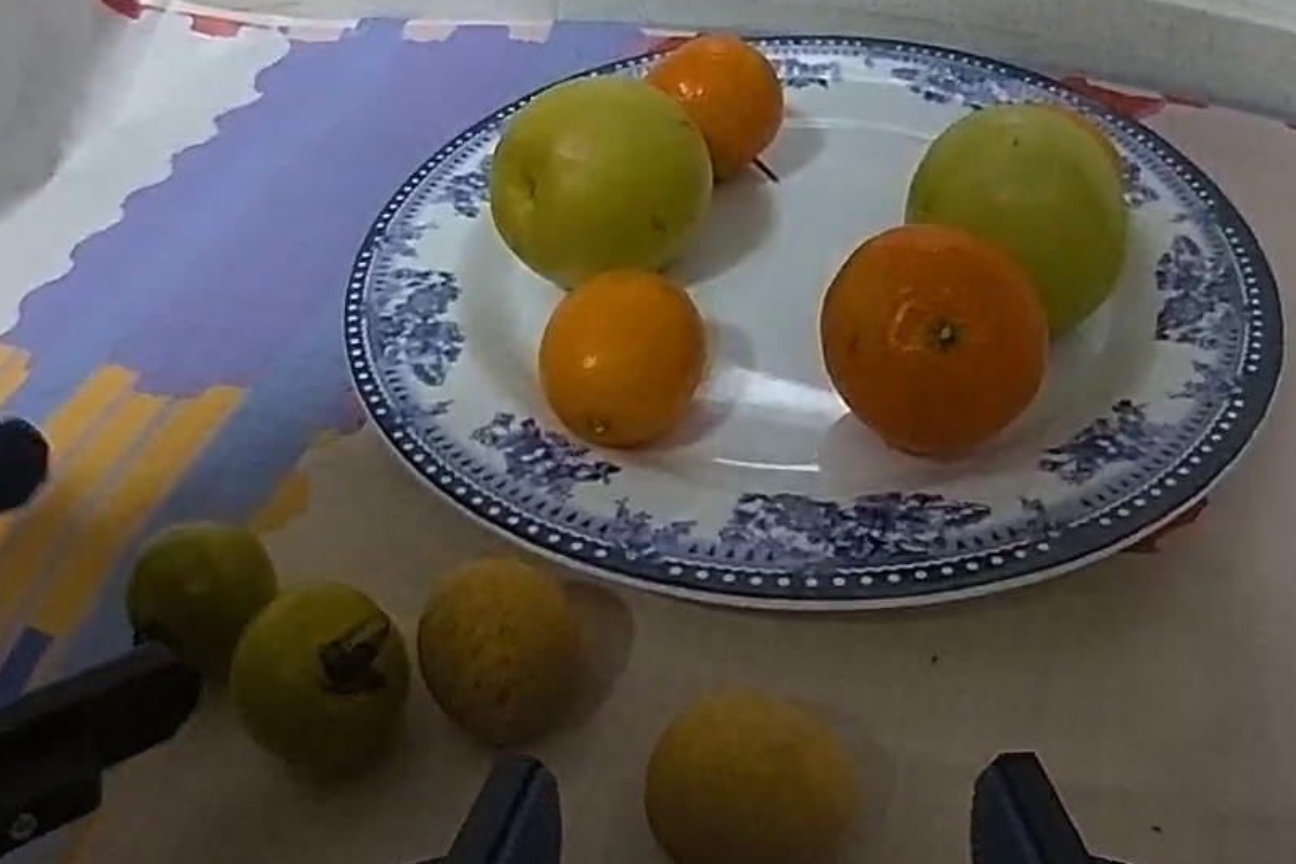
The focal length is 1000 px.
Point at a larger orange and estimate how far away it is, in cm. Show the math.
Pixel: (934, 326)
Opposite edges: (847, 259), (1019, 413)
Apparent size = sqrt((1019 - 847)**2 + (413 - 259)**2) = 231 px
Real size ~ 4.1 cm
Distance from the camera = focal length * real size / apparent size = 1000 * 4.1 / 231 = 17.7 cm
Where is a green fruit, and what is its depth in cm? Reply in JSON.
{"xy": [603, 181], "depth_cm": 19.6}
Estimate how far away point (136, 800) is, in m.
0.142
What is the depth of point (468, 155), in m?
0.254
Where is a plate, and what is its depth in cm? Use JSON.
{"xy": [772, 500], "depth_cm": 17.3}
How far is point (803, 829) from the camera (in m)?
0.126
